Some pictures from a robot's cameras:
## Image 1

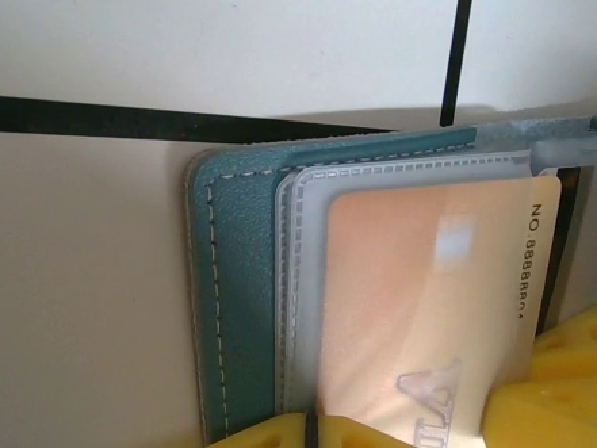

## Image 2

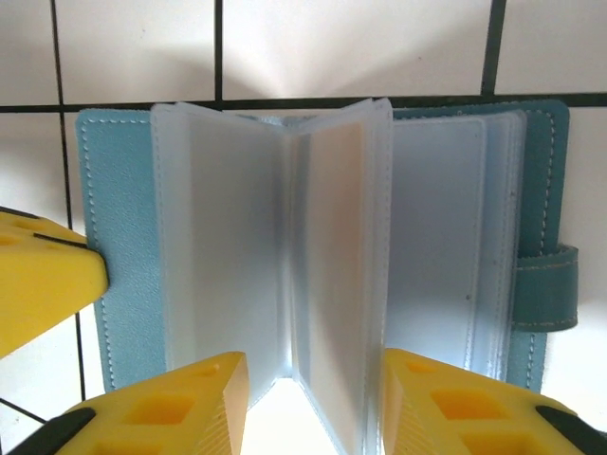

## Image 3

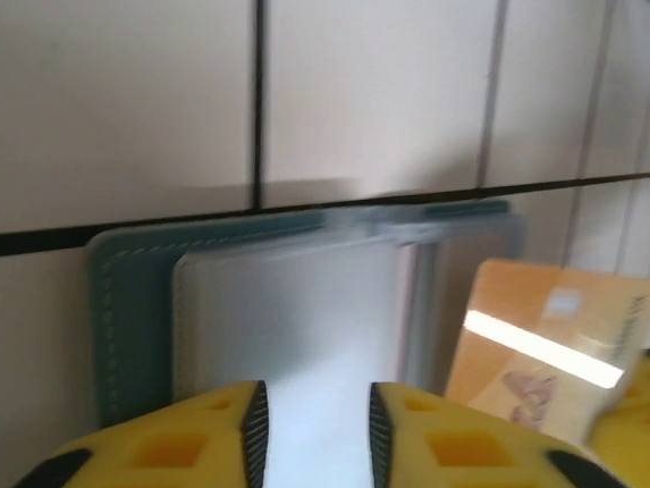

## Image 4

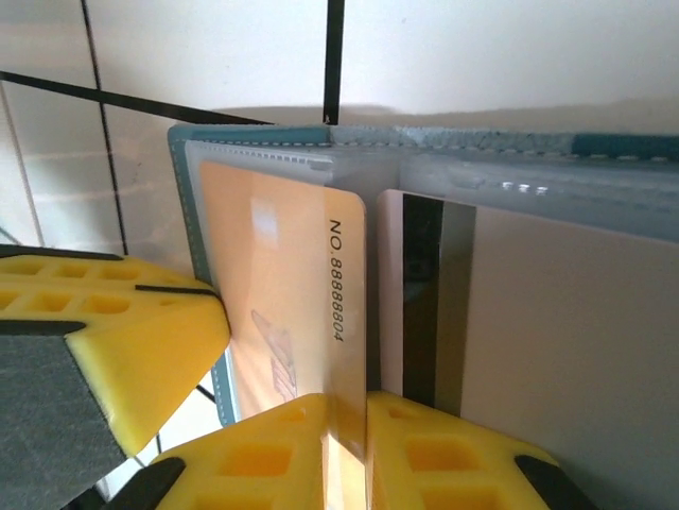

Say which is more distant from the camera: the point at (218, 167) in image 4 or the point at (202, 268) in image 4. The point at (202, 268) in image 4.
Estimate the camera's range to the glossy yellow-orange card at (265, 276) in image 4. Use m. ~0.094 meters.
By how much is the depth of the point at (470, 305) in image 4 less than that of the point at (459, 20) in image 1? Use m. 0.035 meters.
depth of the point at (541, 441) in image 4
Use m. ~0.063 meters.
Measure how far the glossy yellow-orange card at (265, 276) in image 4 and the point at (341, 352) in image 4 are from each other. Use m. ~0.025 meters.
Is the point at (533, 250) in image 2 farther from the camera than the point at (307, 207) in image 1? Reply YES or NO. YES.
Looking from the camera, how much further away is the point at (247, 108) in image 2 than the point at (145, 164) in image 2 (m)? ~0.029 meters.
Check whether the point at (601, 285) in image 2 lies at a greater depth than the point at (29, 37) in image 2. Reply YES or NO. NO.
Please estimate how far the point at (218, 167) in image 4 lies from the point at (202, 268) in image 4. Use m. ~0.036 meters.
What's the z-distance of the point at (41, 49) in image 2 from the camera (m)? ~0.192 meters.
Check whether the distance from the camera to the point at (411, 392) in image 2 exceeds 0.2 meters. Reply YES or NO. NO.
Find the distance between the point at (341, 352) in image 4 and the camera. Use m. ~0.081 meters.
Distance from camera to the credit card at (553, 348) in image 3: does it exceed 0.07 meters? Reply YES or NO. YES.
